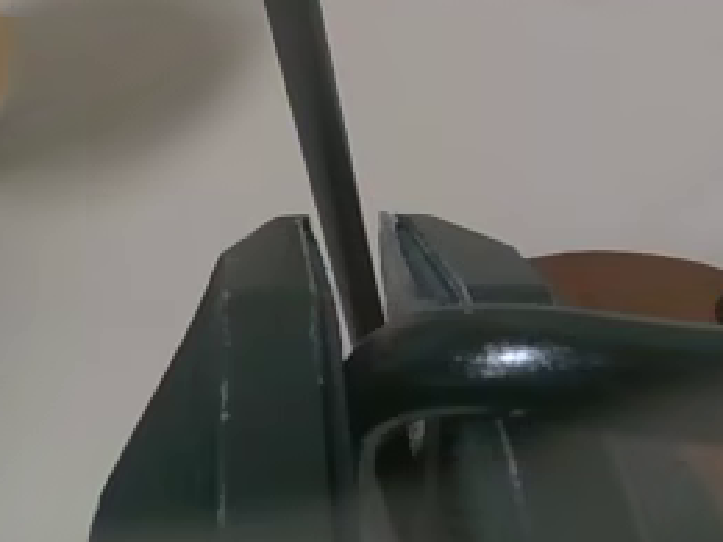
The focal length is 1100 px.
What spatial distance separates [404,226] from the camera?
0.092 m

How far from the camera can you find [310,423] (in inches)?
2.68

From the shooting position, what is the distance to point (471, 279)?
82 millimetres

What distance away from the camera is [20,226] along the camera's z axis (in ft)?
0.825

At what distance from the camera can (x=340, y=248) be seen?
0.097 meters

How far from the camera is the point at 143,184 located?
252 millimetres

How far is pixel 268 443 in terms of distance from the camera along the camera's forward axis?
67mm

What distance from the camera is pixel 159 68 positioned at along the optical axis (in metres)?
0.270

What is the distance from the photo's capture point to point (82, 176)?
0.841ft
